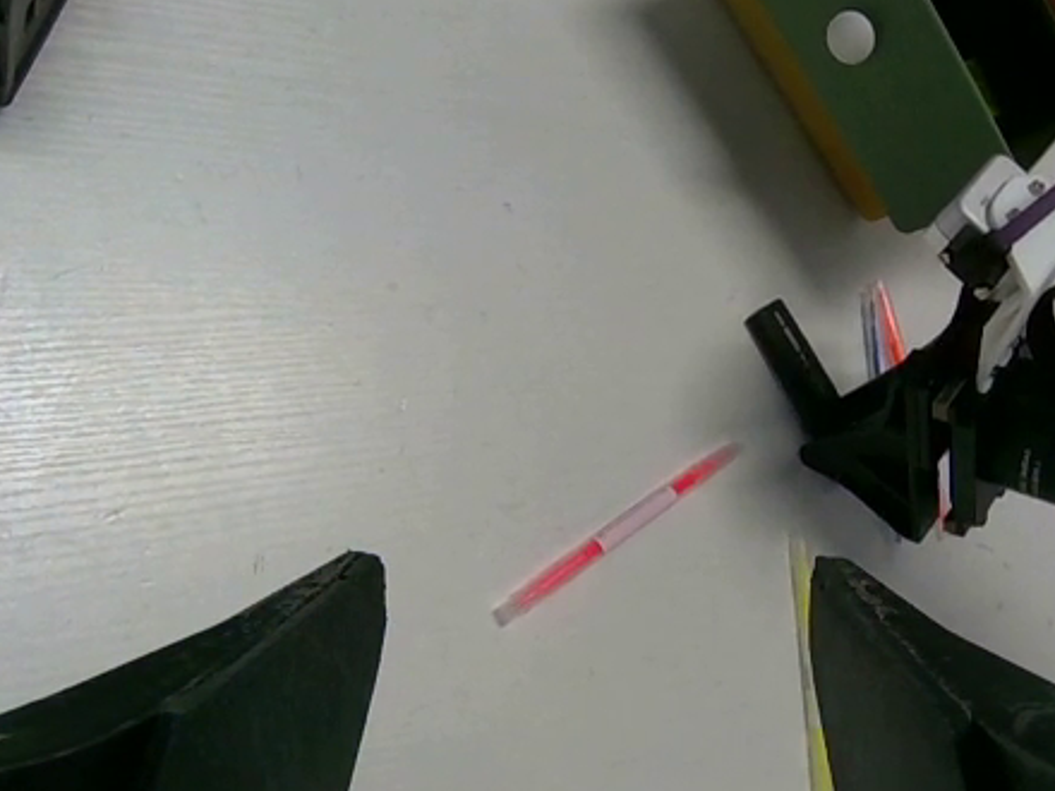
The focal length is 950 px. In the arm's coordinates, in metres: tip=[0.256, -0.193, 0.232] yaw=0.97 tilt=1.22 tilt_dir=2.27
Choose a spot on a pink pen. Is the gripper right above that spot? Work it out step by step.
Pink pen: at (689, 478)
Going straight down, the gripper lands at: (241, 642)
Gap right in the image ≈ 0.193 m
Gap up in the image ≈ 0.084 m
Image right, in the arm's axes = (cos(yaw), sin(yaw)) = (cos(0.97), sin(0.97)) = (0.565, 0.825)
Image up, in the arm's axes = (-sin(yaw), cos(yaw)) = (-0.825, 0.565)
Move = gap right × image right + gap up × image up = 0.193 × (0.565, 0.825) + 0.084 × (-0.825, 0.565) = (0.040, 0.207) m
Goal = tip + move = (0.256, -0.193) + (0.040, 0.207) = (0.296, 0.014) m
Length of the move = √(0.040² + 0.207²) = 0.211 m
Lined up (within 0.02 m)? 0.211 ≥ 0.02, so no
